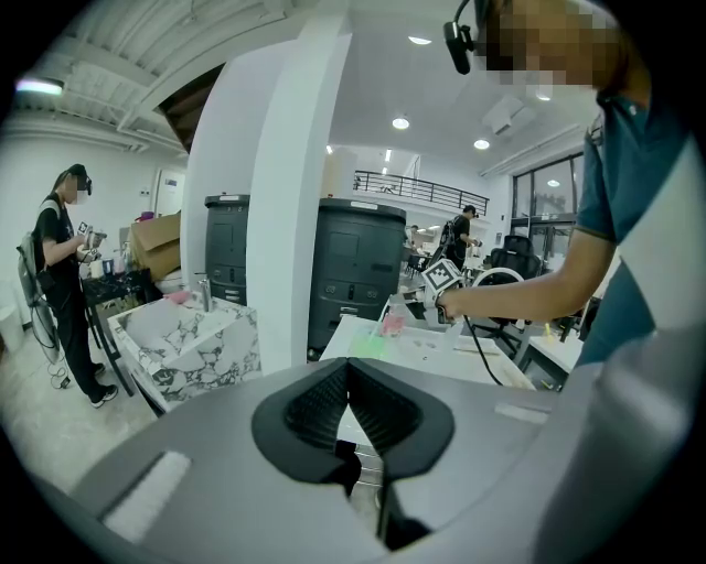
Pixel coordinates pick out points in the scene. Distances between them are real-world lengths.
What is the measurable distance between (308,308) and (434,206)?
6524 millimetres

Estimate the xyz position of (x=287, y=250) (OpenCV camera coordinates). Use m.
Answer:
(-0.225, -0.102, 0.585)

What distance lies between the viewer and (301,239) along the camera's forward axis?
0.634 m

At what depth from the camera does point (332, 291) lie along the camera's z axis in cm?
91.6

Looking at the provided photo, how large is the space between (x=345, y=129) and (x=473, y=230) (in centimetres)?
599.7

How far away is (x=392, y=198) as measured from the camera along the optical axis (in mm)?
5756

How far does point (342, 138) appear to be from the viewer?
4.933 metres

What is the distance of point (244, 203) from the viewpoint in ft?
2.668

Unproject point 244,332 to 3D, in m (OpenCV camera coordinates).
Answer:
(-0.413, 0.213, 0.580)

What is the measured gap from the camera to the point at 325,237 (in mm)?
864

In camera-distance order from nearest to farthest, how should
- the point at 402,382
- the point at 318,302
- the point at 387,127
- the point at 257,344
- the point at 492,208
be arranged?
the point at 402,382
the point at 257,344
the point at 318,302
the point at 387,127
the point at 492,208

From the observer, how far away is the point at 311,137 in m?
0.504

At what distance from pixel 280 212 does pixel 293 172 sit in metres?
0.152

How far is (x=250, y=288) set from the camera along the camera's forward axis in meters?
0.634

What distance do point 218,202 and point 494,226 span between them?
7704 mm

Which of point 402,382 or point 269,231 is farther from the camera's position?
point 269,231

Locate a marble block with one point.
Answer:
(193, 343)

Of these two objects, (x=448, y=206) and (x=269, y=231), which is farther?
(x=448, y=206)
